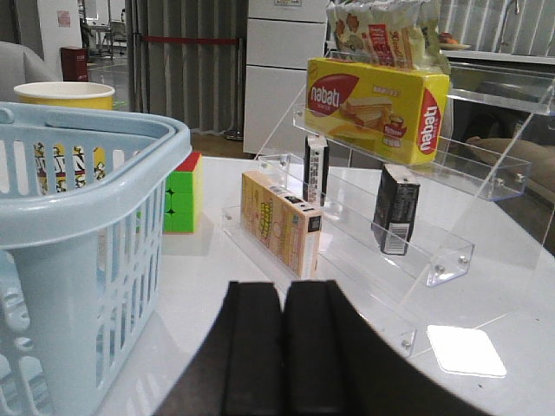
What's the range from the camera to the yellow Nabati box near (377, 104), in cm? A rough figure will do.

46 cm

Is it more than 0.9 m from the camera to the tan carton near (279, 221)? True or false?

false

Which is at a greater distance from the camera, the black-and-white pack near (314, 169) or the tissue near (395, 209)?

the black-and-white pack

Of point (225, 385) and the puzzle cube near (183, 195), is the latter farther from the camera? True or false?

true

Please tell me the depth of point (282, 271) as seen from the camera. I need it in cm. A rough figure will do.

51 cm

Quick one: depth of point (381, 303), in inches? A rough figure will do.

18 in

